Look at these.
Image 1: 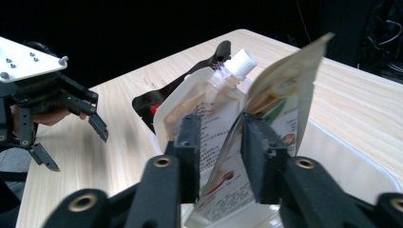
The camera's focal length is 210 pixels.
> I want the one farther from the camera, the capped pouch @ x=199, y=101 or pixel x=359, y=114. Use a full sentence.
Measured from the camera, the farther of the capped pouch @ x=199, y=101 and pixel x=359, y=114 is pixel x=359, y=114.
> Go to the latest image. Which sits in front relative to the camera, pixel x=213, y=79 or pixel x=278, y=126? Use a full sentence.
Comparing pixel x=213, y=79 and pixel x=278, y=126, the smaller distance from the camera belongs to pixel x=278, y=126.
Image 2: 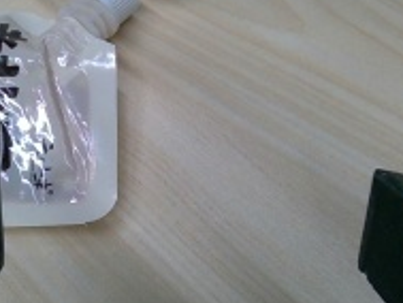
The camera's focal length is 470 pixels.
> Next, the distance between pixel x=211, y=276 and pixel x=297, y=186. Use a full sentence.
The real-world distance between pixel x=211, y=276 and pixel x=297, y=186 is approximately 4.0cm.
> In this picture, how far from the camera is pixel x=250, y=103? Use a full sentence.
The distance between the lens and pixel x=250, y=103 is 16.6cm.
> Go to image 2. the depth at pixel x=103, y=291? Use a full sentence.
Looking through the camera, pixel x=103, y=291 is about 13.3cm away.
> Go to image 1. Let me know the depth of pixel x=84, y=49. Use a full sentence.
Measured from the camera, pixel x=84, y=49 is 83.2cm away.
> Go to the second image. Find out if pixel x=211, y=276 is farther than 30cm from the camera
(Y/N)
N
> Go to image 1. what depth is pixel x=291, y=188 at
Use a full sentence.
The distance from the camera to pixel x=291, y=188 comes out to 6.5cm.
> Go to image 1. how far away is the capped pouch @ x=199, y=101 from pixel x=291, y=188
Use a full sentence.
The distance from pixel x=291, y=188 to the capped pouch @ x=199, y=101 is 11.8cm.
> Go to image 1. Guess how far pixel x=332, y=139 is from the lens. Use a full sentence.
The range from the camera to pixel x=332, y=139 is 18.1cm.
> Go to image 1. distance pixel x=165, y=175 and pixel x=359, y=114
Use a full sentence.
A string stretched from pixel x=165, y=175 to pixel x=359, y=114 would measure 35.1cm.
